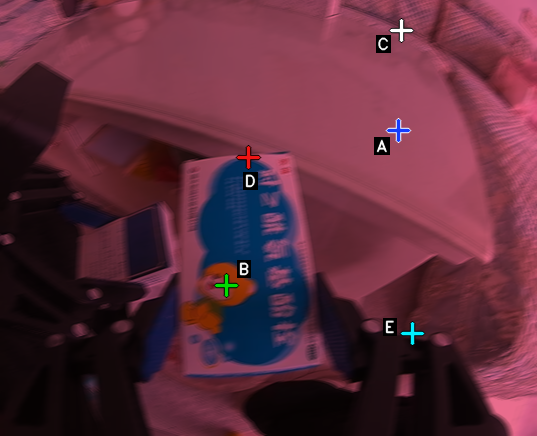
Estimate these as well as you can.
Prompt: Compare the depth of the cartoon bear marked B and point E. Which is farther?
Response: point E

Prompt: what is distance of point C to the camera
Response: 0.843 m

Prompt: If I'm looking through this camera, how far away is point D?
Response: 0.127 m

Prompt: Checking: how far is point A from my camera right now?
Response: 0.215 m

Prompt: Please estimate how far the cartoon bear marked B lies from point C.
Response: 1.412 m

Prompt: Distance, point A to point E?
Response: 0.412 m

